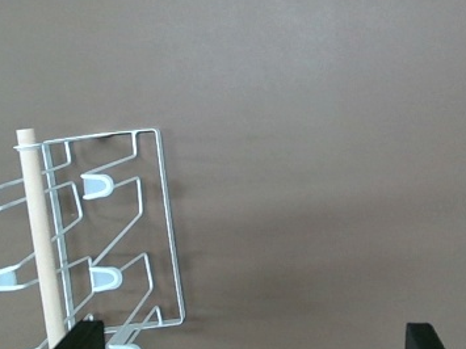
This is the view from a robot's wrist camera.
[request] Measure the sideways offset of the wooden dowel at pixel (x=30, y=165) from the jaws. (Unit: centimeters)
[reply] About 19.7cm to the left.
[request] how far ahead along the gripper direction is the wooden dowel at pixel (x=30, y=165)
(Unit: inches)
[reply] Around 9.5in to go.
